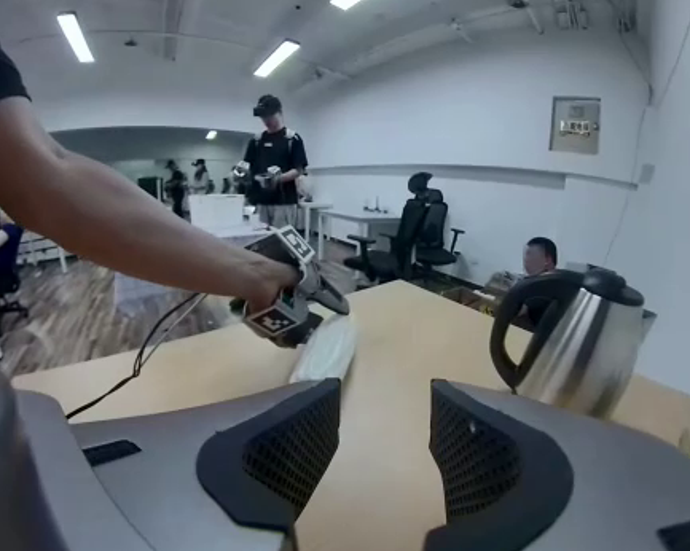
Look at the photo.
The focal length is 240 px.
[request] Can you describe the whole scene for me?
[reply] This is a white-walled room with ceiling lights, a wood-look floor, desks and black office chairs. In front is a light wooden table with a metal kettle, where an arm wearing a gripper device reaches toward a pale, elongated object. Further back, a person in a dark shirt and a headset is standing, and another person is low down beyond the table on the right.
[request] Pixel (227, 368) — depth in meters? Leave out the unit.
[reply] 0.37
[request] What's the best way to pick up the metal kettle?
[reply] Grip it by its black handle and keep it upright in case there is liquid inside.
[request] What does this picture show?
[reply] It shows someone's arm with a gripper device reaching over a light wooden table in a bright workroom, with other people in the background.
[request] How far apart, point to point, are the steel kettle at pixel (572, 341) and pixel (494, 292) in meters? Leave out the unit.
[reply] 2.25
